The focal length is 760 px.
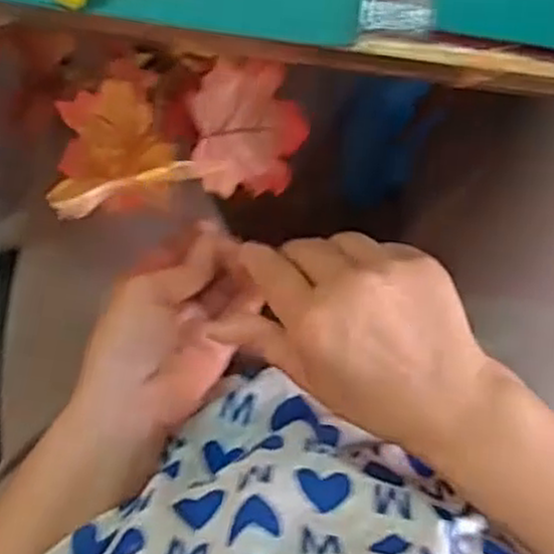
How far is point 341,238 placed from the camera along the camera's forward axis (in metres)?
0.38

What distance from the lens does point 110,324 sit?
0.40 metres

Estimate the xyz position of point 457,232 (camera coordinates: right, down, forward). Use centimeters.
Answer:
(13.8, -3.5, 58.4)

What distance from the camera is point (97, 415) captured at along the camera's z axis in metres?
0.39

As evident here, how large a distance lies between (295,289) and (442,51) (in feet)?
0.43

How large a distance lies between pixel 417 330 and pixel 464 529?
8.4cm

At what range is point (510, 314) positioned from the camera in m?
0.58

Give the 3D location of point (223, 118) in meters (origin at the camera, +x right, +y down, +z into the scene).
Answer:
(-0.036, -0.106, 0.496)

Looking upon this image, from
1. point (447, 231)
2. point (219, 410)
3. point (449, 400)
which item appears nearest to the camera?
point (449, 400)

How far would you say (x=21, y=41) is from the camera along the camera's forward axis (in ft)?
2.32

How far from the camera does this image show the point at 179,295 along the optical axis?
41.3 centimetres

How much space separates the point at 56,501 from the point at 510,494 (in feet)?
0.68

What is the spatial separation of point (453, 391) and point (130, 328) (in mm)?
163

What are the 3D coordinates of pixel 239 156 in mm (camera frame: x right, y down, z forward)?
(-25, -82, 507)

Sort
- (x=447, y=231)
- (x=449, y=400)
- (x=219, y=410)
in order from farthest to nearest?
(x=447, y=231)
(x=219, y=410)
(x=449, y=400)

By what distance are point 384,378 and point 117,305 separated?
0.14 meters

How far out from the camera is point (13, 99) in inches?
28.32

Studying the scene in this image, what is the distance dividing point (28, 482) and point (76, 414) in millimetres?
41

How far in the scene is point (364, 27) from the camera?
0.34 meters

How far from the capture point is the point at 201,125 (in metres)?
0.50

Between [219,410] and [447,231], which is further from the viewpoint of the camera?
[447,231]
